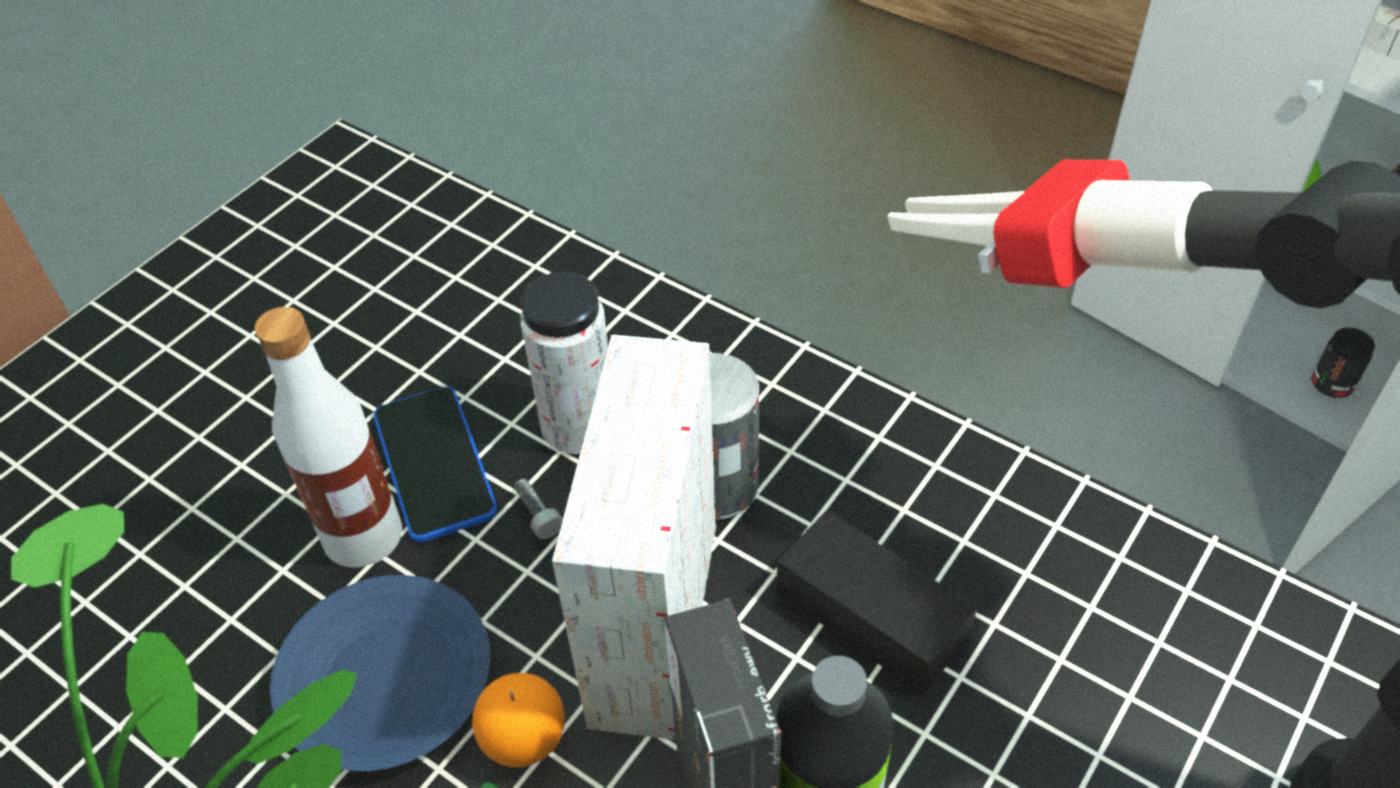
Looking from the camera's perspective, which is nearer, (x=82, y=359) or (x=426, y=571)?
(x=426, y=571)

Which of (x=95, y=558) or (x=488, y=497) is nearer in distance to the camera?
(x=95, y=558)

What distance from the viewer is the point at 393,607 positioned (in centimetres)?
93.8

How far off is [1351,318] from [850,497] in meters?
1.552

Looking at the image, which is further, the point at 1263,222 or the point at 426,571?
the point at 426,571

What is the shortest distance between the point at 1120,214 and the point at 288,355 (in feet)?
1.653

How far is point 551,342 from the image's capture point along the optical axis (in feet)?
3.070

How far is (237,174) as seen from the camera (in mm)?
2571

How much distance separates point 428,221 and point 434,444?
0.276 m

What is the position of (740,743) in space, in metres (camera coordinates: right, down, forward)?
(0.021, 0.183, 0.686)

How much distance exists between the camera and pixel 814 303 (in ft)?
7.535

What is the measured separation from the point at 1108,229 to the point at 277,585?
0.634m

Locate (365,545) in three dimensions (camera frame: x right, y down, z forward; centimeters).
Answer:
(-24.5, 11.1, 95.7)

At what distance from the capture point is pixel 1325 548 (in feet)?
6.360

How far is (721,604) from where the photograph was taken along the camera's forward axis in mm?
740

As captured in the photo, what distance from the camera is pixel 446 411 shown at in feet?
3.476

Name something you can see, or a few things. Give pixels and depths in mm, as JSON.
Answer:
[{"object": "box", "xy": [637, 529], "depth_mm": 738}]

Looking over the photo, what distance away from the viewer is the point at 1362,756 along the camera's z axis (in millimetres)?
766
